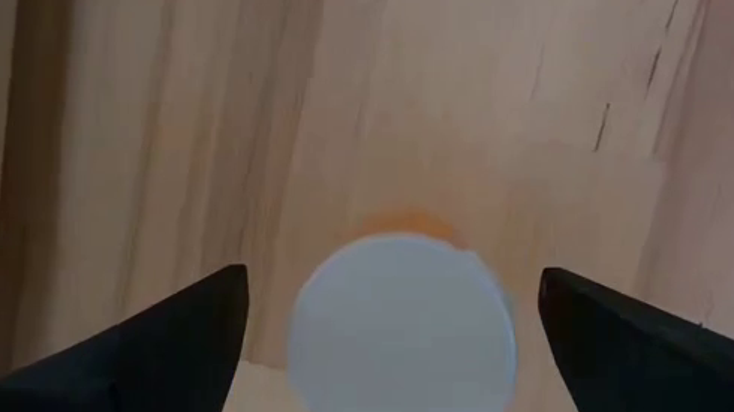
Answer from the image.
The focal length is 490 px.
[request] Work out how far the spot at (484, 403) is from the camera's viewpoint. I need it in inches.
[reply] 3.6
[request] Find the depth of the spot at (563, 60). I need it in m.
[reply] 0.148
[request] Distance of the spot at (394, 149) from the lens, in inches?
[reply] 6.1
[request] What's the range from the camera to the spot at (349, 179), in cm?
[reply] 15.8
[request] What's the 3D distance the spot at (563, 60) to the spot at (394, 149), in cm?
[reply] 5.8
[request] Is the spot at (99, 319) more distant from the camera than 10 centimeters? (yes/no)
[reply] yes
